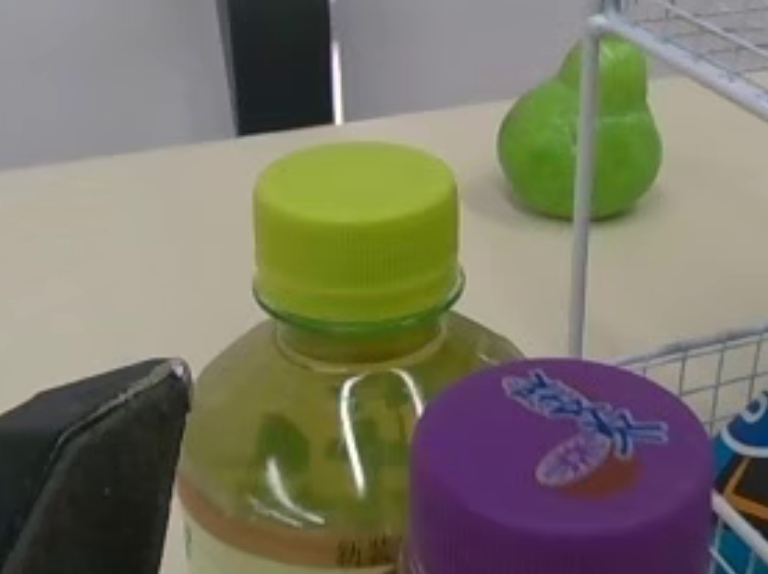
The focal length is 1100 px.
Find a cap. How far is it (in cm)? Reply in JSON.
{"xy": [564, 522], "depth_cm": 9.3}
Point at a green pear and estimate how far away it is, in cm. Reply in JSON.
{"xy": [539, 134], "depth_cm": 50.3}
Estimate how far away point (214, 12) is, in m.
0.723
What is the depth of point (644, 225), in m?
0.509
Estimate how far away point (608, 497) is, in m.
0.095
